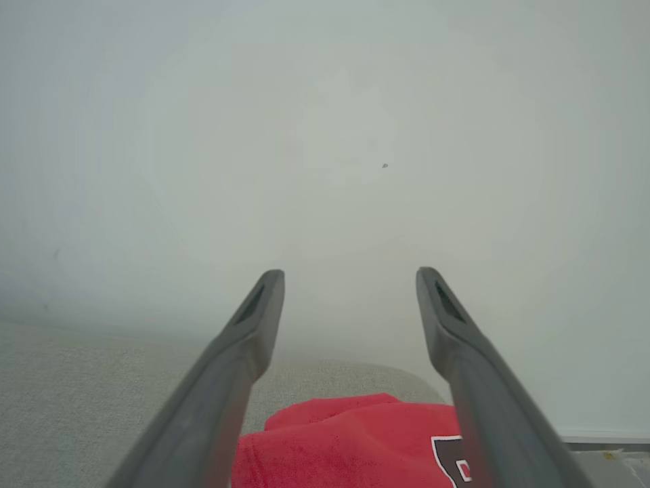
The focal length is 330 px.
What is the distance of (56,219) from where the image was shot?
427mm

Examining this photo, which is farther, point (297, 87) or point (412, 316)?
point (412, 316)

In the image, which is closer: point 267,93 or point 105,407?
point 105,407

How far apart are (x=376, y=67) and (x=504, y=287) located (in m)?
0.340

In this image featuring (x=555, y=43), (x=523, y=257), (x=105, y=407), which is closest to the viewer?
(x=105, y=407)

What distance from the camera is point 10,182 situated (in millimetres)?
409

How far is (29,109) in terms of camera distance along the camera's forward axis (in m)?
0.380

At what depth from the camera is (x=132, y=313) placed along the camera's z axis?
0.477 meters

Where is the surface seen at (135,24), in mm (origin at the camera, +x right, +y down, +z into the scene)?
(-185, -214, 352)

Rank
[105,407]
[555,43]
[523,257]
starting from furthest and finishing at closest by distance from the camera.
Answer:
[523,257], [555,43], [105,407]

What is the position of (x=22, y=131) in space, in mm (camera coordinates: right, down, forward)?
(-326, -121, 389)

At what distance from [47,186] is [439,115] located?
17.98 inches

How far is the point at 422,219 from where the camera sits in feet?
1.398

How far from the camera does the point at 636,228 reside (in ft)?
1.382

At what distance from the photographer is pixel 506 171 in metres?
0.401

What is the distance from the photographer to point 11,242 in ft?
1.434

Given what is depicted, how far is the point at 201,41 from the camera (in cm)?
35.7

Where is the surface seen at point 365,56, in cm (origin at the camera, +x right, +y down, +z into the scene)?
(4.3, -19.6, 35.9)

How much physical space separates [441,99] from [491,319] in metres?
0.325

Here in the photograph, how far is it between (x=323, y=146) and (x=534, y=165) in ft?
0.860

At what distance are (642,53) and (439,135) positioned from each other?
248mm

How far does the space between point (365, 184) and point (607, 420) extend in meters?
0.684

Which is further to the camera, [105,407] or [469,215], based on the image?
[469,215]
